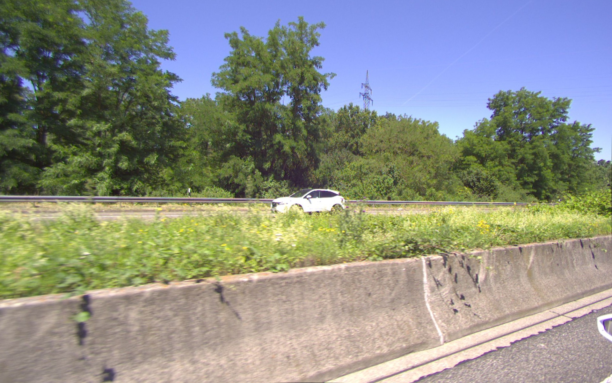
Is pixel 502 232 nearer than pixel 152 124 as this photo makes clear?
Yes

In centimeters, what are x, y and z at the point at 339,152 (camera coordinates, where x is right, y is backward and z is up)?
(674, -6775, 862)

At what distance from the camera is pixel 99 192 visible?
61.3ft

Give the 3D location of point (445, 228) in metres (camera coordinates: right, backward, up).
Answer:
(1.92, -4.40, -0.47)

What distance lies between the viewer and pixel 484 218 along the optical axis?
19.4ft

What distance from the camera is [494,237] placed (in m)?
4.49

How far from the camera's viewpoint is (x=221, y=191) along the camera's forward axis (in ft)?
82.5

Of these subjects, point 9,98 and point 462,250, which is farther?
point 9,98

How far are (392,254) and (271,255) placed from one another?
4.70 feet

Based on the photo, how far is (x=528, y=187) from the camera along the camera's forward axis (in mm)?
50653

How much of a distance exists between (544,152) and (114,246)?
60.1 m

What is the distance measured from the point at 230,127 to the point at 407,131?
25.0 m

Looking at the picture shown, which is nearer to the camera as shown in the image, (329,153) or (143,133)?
(143,133)

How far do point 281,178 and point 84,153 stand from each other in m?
14.1

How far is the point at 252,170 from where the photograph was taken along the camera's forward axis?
26933 mm

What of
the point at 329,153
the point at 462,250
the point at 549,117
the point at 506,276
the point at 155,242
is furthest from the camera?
the point at 329,153

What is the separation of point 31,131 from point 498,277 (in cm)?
2442

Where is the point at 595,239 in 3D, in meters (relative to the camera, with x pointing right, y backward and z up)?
(5.32, -5.82, -0.81)

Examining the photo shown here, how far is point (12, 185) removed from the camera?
1888 centimetres

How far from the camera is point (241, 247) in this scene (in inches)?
109

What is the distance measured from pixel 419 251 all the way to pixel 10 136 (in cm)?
2277

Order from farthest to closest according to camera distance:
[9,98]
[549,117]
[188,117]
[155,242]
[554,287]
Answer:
[549,117]
[188,117]
[9,98]
[554,287]
[155,242]

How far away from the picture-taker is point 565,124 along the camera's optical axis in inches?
2219
